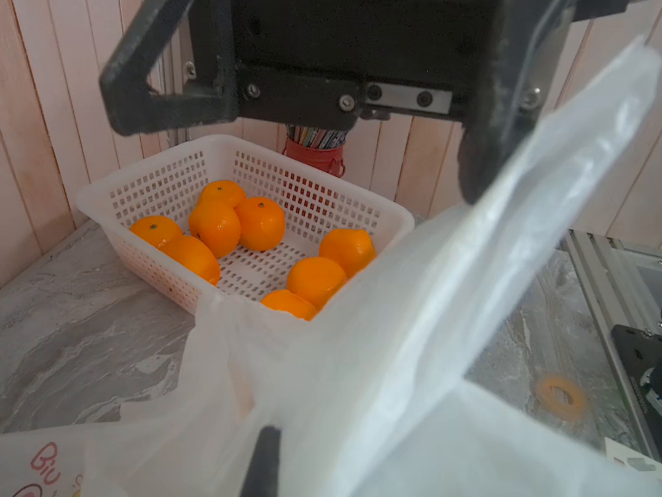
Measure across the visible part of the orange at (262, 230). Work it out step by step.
Real size ≈ 7.0 cm
Edges: (257, 197), (266, 250)
Apparent size = √((266 − 257)² + (250 − 197)²) = 54 px
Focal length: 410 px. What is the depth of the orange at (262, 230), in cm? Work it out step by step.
Distance = focal length × real size / apparent size = 410 × 7.0 / 54 = 53.1 cm
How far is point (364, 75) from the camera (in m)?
0.151
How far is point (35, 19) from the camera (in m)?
0.506
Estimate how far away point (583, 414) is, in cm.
42.6
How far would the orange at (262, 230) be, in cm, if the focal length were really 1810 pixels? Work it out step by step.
Distance = focal length × real size / apparent size = 1810 × 7.0 / 54 = 234.6 cm
